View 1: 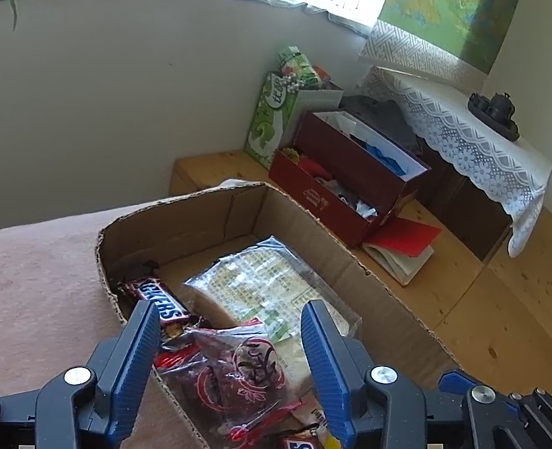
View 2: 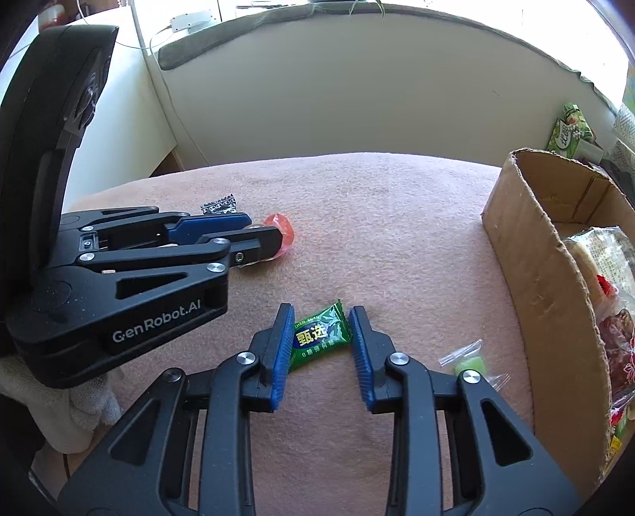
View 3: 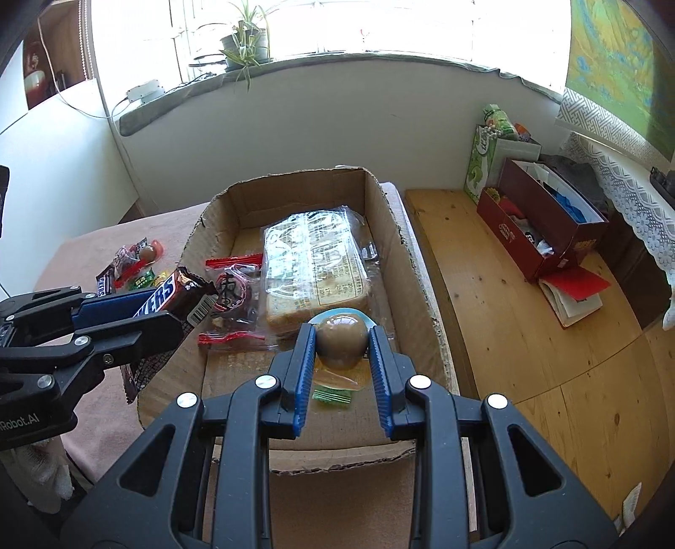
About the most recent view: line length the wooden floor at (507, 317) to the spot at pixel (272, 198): 0.500 metres
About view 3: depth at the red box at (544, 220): 0.479 metres
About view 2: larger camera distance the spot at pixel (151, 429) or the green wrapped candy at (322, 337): The green wrapped candy at (322, 337)
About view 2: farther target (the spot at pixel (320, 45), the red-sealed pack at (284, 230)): The spot at pixel (320, 45)
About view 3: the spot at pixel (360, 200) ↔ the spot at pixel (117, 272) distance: 0.321 metres
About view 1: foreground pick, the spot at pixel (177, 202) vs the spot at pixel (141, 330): The spot at pixel (141, 330)
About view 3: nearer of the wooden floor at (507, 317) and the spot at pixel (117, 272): The spot at pixel (117, 272)
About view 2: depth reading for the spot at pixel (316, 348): 0.111 metres
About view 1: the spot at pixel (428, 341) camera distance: 0.235 metres
